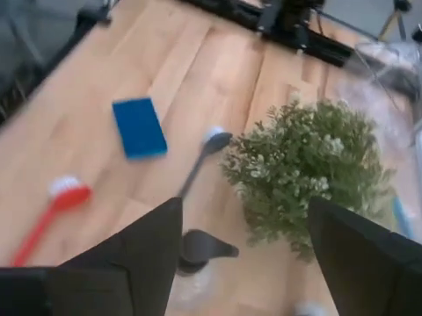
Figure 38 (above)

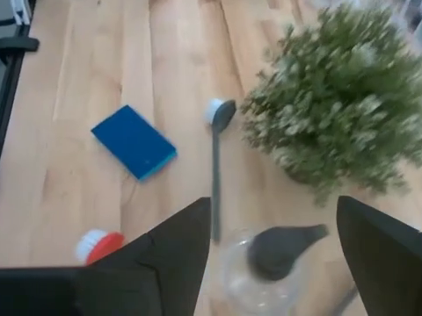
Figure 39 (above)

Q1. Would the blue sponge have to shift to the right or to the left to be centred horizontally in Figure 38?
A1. right

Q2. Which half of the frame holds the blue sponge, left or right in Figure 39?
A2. left

